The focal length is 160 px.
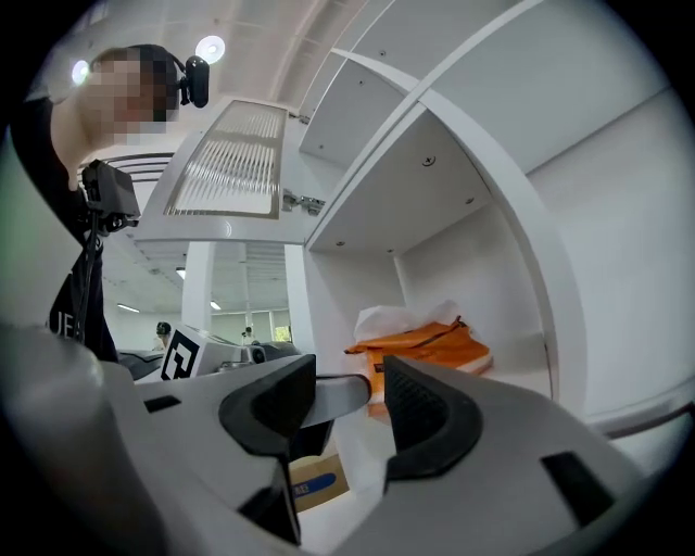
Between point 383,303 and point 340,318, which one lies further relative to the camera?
point 383,303

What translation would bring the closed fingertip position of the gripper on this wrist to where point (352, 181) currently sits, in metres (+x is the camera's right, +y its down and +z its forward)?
(0.010, -0.158, 0.062)

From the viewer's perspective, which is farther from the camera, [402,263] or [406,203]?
[402,263]

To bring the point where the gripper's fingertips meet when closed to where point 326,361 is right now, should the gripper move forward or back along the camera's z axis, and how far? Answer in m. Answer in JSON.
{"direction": "forward", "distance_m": 0.128}

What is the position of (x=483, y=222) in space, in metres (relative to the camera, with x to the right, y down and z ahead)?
(0.239, -0.096, 0.237)

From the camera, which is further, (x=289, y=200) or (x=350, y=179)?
(x=289, y=200)

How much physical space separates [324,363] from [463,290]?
11.14 inches

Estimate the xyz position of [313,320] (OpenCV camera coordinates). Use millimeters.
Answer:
(-58, 71, 250)

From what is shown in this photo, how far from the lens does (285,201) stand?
29.9 centimetres

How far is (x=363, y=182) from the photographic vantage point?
0.161 metres

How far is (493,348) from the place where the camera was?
0.225m

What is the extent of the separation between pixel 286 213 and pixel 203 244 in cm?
161.1

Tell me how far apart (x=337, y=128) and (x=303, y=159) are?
122mm

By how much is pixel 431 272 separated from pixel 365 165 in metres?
0.269

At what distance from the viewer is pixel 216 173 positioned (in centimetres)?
24.2

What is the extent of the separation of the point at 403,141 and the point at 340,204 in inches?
3.92

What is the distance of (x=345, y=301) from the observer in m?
0.290

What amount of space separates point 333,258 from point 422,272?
203 mm

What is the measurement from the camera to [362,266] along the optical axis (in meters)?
0.338

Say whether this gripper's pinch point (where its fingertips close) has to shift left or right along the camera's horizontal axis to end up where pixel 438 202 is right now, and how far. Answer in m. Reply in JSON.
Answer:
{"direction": "right", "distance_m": 0.134}

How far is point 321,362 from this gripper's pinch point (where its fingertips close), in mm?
151

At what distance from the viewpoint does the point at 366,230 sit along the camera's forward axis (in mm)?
256

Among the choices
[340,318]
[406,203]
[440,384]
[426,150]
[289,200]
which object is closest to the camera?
[440,384]

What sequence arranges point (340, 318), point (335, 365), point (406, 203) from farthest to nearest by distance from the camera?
point (340, 318) → point (335, 365) → point (406, 203)

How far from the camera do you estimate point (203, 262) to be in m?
1.214

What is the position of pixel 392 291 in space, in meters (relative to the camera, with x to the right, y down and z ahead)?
(0.096, 0.035, 0.362)

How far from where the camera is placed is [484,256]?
9.54 inches
